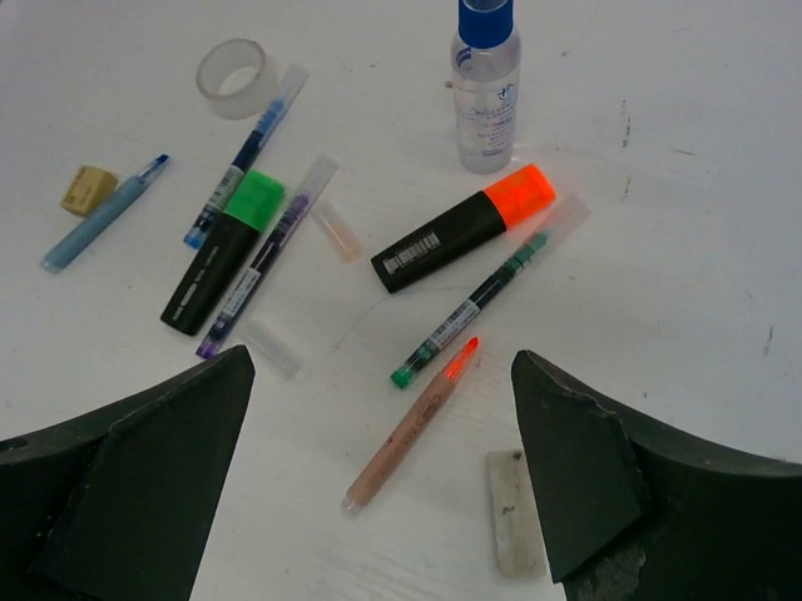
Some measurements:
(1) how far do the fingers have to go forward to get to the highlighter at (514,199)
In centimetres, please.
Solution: around 13.1 cm
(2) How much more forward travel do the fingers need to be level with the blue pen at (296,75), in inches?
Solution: around 9.9 in
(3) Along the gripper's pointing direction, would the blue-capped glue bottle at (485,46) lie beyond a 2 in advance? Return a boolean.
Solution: true
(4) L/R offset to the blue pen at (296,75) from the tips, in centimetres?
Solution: 6.7 cm to the left
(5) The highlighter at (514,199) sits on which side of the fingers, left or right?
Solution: right
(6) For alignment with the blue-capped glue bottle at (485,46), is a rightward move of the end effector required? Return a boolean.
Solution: true
